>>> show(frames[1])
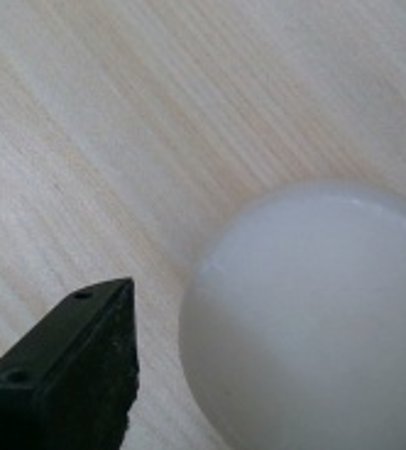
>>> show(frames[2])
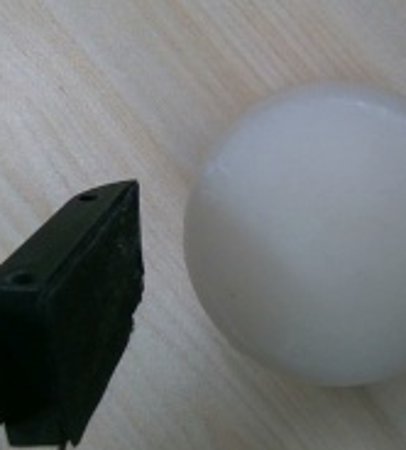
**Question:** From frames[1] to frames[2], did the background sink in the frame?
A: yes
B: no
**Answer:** B: no

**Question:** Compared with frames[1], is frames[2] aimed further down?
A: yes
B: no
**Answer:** A: yes

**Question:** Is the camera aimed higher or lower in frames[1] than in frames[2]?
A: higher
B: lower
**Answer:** A: higher

